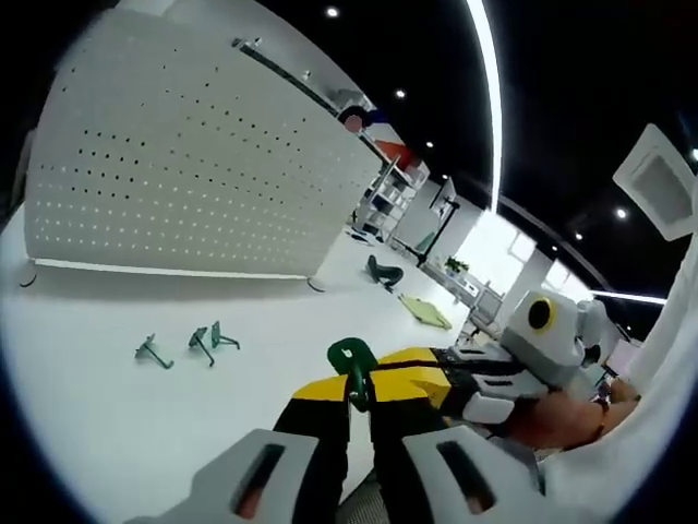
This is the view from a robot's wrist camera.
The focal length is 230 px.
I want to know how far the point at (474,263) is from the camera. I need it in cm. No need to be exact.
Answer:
It's roughly 505 cm from the lens.
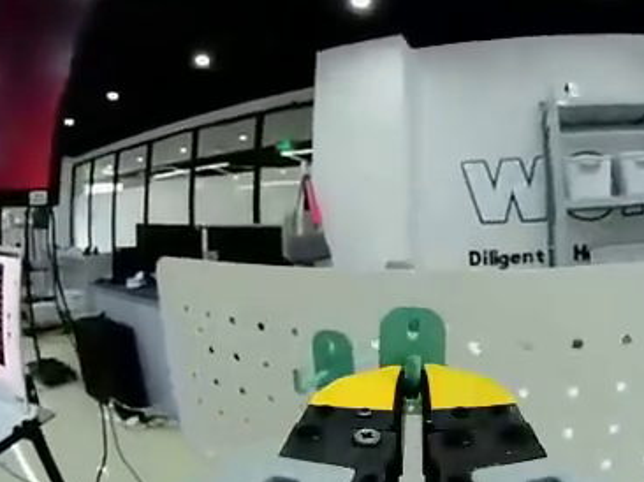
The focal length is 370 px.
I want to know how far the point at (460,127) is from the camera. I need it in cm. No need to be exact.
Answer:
It's roughly 242 cm from the lens.
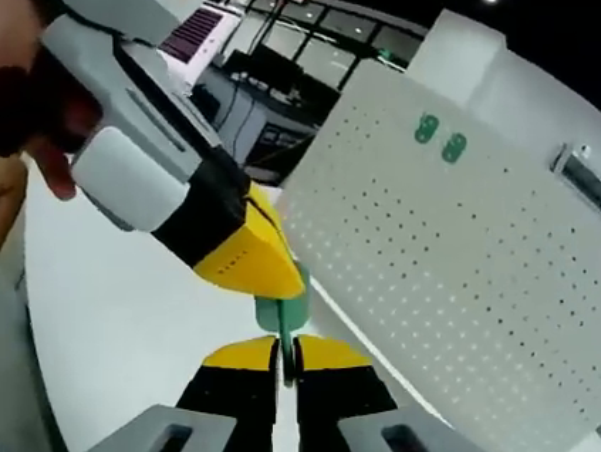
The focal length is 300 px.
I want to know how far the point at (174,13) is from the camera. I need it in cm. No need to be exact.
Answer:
It's roughly 9 cm from the lens.
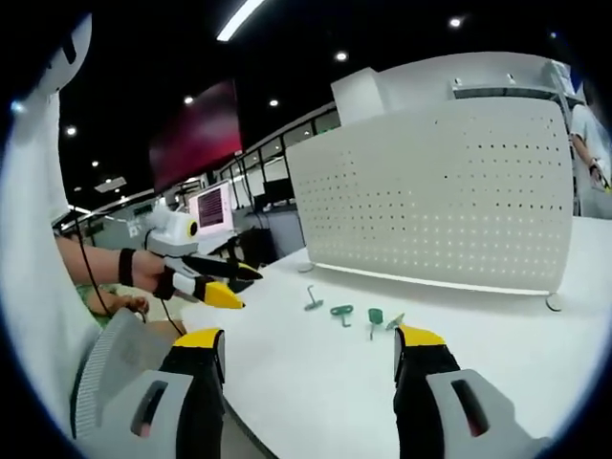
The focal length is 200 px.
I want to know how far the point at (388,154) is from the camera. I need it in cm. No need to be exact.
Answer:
It's roughly 36 cm from the lens.
